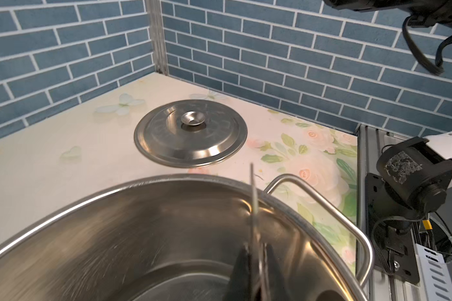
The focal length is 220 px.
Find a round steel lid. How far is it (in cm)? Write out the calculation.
Location: (187, 135)
Endpoints: (133, 133), (247, 133)
Size in the image = 247 - 133 = 114 px
Physical size: about 25.5 cm
Distance from the camera = focal length * physical size / size in the image = 220 * 25.5 / 114 = 49.2 cm
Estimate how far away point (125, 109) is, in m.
0.567
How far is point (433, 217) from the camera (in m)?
0.400
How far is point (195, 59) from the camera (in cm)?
73.8
